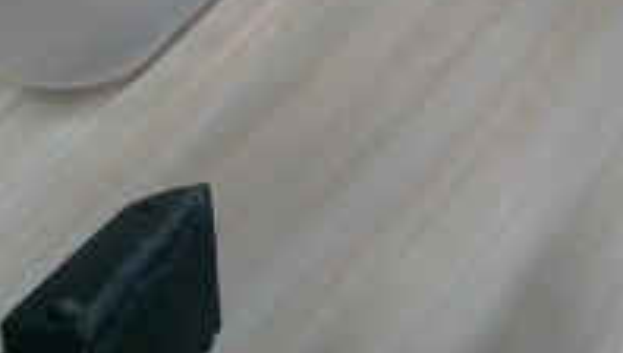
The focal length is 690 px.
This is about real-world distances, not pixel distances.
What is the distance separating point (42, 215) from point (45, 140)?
0.02m

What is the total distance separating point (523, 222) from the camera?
5.78 inches

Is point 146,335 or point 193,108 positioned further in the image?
point 193,108

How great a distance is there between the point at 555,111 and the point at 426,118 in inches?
1.27

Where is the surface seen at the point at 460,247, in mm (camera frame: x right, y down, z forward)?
(32, 15, 144)

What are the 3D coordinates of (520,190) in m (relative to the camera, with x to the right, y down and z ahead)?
(0.048, 0.003, 0.151)

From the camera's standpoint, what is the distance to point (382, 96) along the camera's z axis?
163mm

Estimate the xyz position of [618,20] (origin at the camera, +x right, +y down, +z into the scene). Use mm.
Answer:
(83, -42, 175)

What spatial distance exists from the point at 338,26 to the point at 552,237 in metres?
0.07

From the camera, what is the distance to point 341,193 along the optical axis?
0.15m

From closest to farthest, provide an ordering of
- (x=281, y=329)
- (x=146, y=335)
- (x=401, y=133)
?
(x=146, y=335), (x=281, y=329), (x=401, y=133)

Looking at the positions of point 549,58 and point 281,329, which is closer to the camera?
point 281,329

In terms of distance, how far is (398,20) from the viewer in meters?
0.17

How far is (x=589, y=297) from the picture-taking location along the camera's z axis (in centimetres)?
13.8

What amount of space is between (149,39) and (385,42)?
5.6 cm

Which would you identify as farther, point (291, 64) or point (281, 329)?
point (291, 64)

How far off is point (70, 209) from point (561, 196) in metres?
0.11

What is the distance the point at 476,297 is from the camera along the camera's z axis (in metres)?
0.14

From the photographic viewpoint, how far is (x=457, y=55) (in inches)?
6.65

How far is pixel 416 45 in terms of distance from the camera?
170 millimetres

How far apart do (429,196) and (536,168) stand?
0.03 meters

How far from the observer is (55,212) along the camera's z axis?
0.490 feet

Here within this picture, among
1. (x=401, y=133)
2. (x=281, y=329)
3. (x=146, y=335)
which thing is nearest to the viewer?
(x=146, y=335)
